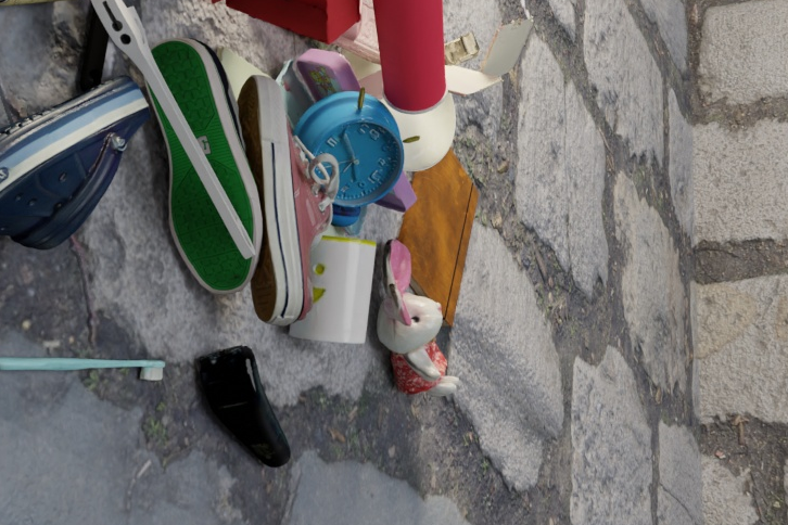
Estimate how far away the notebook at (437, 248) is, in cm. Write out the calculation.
Edges: (451, 150), (447, 325)
True size parallel to the image plane ~ 24.3 cm
Apparent size = sqrt((451 - 447)**2 + (325 - 150)**2) = 175 px
Focal length ~ 1000 px
Depth = focal length * true size / apparent size = 1000 * 24.3 / 175 = 138.9 cm
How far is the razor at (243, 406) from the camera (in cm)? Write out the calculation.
Edges: (224, 348), (271, 467)
True size parallel to the image plane ~ 12.0 cm
Apparent size = sqrt((271 - 224)**2 + (467 - 348)**2) = 128 px
Depth = focal length * true size / apparent size = 1000 * 12.0 / 128 = 93.8 cm
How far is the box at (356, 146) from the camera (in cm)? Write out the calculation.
Edges: (288, 60), (358, 230)
True size parallel to the image plane ~ 20.3 cm
Apparent size = sqrt((358 - 288)**2 + (230 - 60)**2) = 184 px
Depth = focal length * true size / apparent size = 1000 * 20.3 / 184 = 110.3 cm
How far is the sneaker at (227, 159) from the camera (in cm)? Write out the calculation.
Edges: (187, 38), (224, 294)
True size parallel to the image plane ~ 23.7 cm
Apparent size = sqrt((224 - 187)**2 + (294 - 38)**2) = 259 px
Depth = focal length * true size / apparent size = 1000 * 23.7 / 259 = 91.5 cm
